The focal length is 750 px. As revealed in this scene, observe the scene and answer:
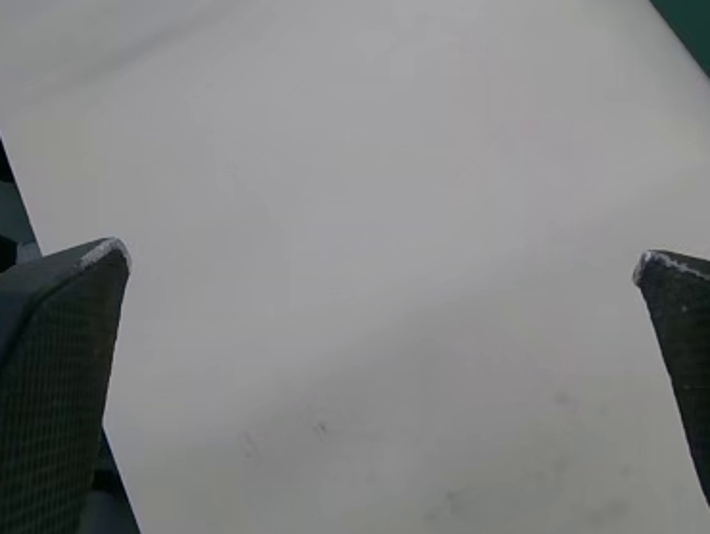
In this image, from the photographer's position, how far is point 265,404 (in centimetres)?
20.2

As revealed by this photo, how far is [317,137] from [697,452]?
165 millimetres

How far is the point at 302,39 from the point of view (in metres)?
0.26

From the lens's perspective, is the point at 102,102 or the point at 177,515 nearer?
the point at 177,515

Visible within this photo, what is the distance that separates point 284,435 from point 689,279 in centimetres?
12.7

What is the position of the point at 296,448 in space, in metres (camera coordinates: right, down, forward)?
(-0.015, 0.046, 0.195)

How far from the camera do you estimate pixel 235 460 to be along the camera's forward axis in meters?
0.20

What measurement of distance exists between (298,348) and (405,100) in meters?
0.09

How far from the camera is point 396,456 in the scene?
0.19 m

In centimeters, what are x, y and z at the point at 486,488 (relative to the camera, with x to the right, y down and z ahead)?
(3.1, 5.2, 18.3)

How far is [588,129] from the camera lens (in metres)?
0.22

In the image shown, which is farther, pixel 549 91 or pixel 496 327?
pixel 549 91

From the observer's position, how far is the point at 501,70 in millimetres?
234

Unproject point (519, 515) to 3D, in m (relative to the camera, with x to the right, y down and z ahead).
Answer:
(0.038, 0.057, 0.179)

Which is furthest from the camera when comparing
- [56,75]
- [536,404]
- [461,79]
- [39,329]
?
[56,75]

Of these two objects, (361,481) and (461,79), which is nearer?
(361,481)

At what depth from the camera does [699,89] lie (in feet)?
0.71

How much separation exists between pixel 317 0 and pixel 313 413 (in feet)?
0.48

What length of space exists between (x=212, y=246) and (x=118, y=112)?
0.229 ft

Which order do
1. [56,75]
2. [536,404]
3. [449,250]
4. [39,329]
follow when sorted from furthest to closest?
[56,75] → [449,250] → [536,404] → [39,329]

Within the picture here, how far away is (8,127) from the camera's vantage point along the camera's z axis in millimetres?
263

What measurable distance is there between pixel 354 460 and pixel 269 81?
0.13m

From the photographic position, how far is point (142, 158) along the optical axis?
246mm
